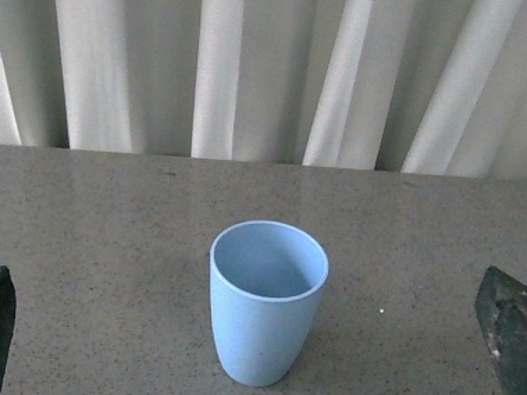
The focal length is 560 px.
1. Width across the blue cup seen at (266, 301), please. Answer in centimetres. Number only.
7.1
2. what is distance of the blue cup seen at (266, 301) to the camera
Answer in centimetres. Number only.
33.5
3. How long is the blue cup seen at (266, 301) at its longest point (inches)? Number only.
4.6
